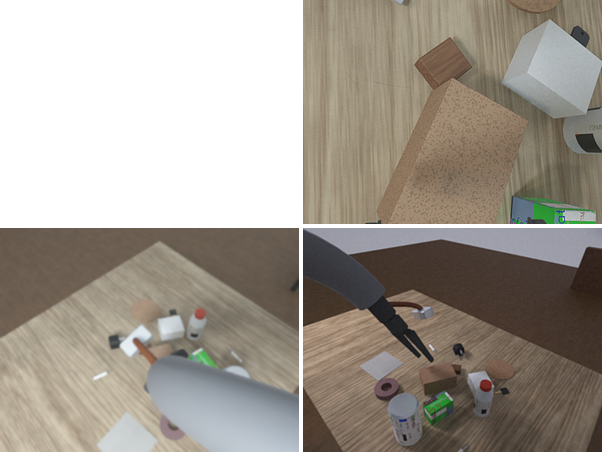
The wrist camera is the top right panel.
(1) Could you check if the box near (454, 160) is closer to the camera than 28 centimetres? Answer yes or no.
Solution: Yes.
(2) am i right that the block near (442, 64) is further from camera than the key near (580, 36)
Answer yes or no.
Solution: No.
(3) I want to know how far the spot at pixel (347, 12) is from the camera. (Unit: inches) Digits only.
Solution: 7.9
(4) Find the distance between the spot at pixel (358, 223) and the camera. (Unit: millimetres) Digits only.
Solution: 186
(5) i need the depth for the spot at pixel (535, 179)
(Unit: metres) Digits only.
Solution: 0.246
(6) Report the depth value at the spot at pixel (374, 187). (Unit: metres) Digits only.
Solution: 0.193
